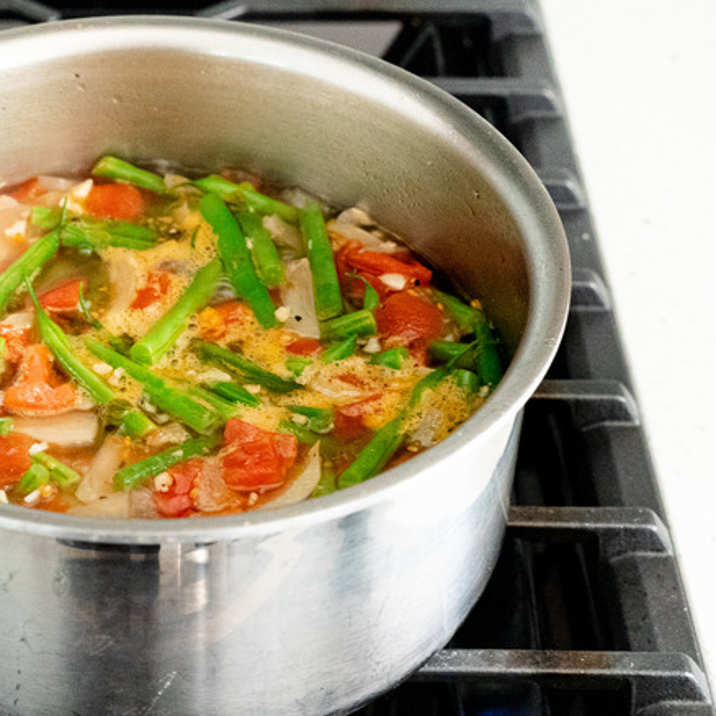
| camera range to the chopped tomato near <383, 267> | 23 inches |
